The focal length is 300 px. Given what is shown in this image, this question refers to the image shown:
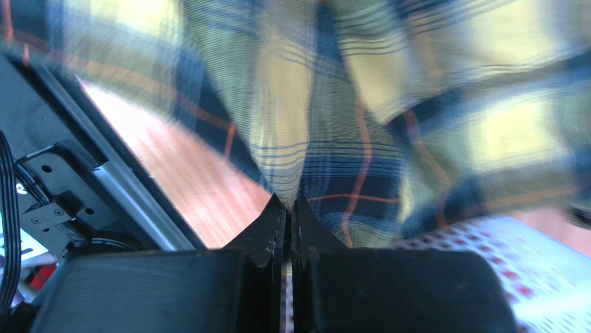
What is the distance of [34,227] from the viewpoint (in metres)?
0.226

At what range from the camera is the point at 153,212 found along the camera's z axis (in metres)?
0.233

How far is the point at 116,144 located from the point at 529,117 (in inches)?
11.47

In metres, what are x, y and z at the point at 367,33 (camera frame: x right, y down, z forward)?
(0.045, -0.078, 0.175)

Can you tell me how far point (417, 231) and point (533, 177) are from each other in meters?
0.100

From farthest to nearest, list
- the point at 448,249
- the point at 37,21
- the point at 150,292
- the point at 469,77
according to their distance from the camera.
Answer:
1. the point at 448,249
2. the point at 469,77
3. the point at 37,21
4. the point at 150,292

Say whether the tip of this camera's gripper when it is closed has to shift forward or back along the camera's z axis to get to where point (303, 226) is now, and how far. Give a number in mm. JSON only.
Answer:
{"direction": "back", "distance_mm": 52}

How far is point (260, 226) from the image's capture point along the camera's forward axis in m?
0.099

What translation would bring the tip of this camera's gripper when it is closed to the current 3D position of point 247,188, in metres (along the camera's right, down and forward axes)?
(-0.033, 0.001, 0.076)

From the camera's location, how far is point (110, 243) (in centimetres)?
21.9

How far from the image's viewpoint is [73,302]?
3.1 cm

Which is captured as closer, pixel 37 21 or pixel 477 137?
pixel 37 21

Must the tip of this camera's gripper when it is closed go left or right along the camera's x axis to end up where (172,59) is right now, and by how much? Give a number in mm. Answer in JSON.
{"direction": "left", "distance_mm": 69}

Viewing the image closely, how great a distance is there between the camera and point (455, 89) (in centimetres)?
19.9

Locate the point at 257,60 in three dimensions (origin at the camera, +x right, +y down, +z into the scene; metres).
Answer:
(-0.019, -0.059, 0.166)

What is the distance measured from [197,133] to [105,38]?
73 millimetres

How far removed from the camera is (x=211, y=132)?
19.6 centimetres

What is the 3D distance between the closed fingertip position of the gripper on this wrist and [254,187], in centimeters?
8.0

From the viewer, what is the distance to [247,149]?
0.203 m

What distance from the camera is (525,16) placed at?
0.174 meters

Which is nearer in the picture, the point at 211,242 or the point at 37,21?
the point at 37,21

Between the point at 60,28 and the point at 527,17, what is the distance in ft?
0.872

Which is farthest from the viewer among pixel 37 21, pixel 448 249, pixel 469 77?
pixel 448 249

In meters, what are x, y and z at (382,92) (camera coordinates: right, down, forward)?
(0.060, -0.048, 0.194)

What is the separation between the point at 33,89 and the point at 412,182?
10.22 inches

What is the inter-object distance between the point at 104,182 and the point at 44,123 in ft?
0.169

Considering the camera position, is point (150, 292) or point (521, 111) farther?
point (521, 111)
